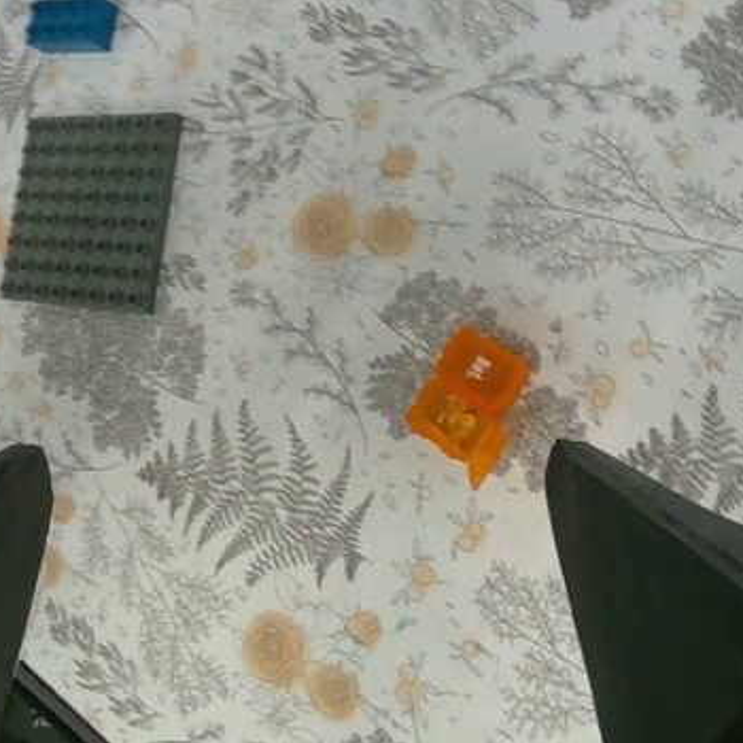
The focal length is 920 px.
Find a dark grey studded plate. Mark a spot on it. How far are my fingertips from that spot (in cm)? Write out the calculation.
Where the fingertips would meet: pixel (296, 461), depth ≈ 14.9 cm
Dark grey studded plate: pixel (96, 177), depth ≈ 60.3 cm
Ahead = object depth - fingertip depth = 60.3 - 14.9 = 45.4 cm
Right of the fingertips ≈ -13.4 cm
Down from the fingertips ≈ -13.1 cm
Total distance = √(ahead² + right² + down²) = √(45.4² + (-13.4)² + (-13.1)²) = 49.1 cm
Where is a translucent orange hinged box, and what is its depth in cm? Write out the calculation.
Pixel: (470, 391)
Opposite edges: (444, 450), (503, 347)
Span in pixels = √((503 - 444)² + (450 - 347)²) = 119 px
Real span ≈ 5.8 cm
Distance = focal length · real span / span in pixels = 920 · 5.8 / 119 = 44.8 cm
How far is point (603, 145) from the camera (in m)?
0.46
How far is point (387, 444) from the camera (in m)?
0.49
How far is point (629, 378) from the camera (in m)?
0.44
